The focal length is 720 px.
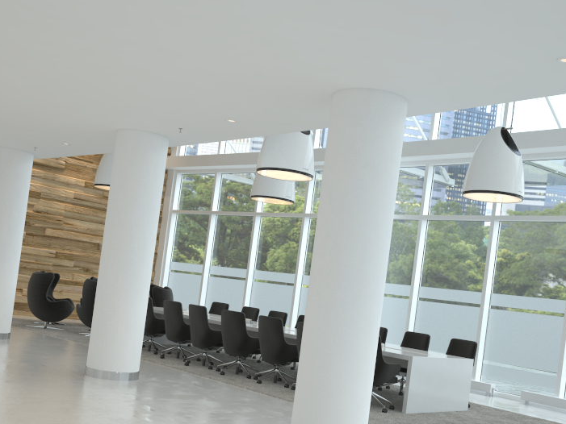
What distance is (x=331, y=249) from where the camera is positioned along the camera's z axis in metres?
5.97

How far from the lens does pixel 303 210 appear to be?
1643 cm

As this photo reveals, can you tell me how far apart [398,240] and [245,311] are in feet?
11.3

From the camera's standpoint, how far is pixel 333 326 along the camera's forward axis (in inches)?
230

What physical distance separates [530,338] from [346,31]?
893 cm

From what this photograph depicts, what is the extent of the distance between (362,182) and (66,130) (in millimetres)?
5103

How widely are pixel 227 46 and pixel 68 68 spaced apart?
1.93 meters

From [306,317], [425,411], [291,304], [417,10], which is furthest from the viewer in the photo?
[291,304]

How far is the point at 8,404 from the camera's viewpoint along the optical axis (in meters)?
6.38

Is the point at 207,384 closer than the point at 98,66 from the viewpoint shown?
No

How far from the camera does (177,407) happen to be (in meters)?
7.30

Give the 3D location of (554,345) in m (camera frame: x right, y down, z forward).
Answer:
(4.55, 2.24, 11.87)

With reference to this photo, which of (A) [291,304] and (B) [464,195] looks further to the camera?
(A) [291,304]

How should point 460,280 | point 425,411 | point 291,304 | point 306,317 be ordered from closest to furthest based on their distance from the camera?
1. point 306,317
2. point 425,411
3. point 460,280
4. point 291,304

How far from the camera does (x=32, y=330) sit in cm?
1360

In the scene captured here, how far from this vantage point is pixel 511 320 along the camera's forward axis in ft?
41.1

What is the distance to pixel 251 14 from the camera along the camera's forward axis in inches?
189

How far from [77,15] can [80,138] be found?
16.4ft

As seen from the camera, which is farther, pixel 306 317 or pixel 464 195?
pixel 464 195

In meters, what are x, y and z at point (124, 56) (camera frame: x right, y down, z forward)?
(-1.31, -1.28, 6.07)

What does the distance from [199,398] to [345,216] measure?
3306 millimetres

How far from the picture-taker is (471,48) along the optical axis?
4.91m

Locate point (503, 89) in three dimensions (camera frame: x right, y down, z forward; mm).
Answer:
(1705, -939, 5663)
